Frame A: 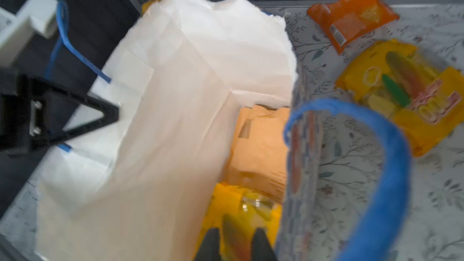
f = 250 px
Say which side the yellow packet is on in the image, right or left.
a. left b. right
b. right
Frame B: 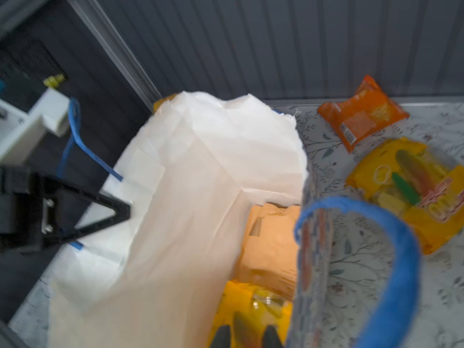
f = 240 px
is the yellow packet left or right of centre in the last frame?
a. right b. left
a. right
